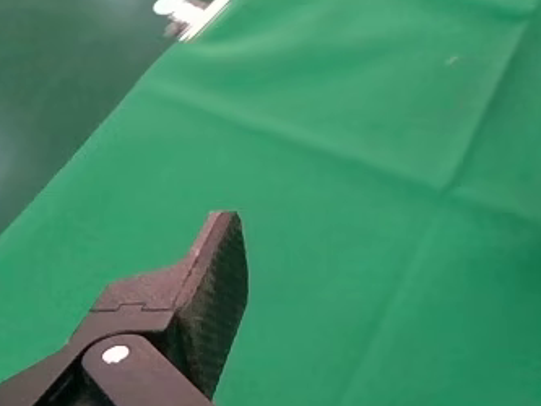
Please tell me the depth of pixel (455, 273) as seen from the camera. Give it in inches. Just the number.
23.1
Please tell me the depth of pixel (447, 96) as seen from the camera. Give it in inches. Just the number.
27.3
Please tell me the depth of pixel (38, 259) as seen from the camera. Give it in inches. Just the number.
24.4
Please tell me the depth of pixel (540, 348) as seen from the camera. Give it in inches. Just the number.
21.4
